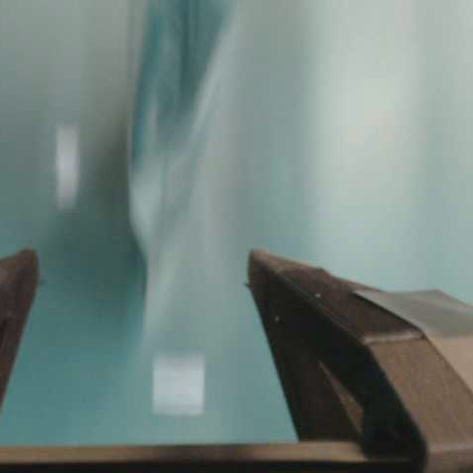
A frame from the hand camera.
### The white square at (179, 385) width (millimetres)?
19 mm

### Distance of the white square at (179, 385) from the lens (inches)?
Its depth is about 8.7 in.

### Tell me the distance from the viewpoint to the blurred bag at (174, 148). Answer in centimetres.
Roughly 26.3 cm.

